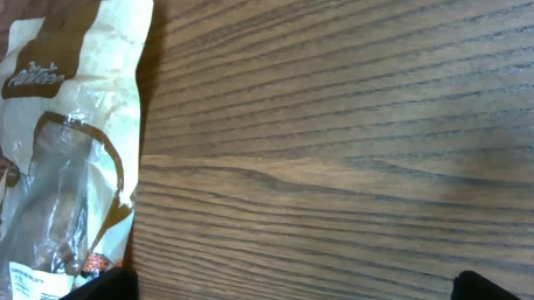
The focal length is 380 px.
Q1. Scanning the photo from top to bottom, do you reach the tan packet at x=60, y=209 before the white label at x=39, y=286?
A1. yes

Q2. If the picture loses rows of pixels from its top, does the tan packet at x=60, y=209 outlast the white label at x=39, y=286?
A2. no

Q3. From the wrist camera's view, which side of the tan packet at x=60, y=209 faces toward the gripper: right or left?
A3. right

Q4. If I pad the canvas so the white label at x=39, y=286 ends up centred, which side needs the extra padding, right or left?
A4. left

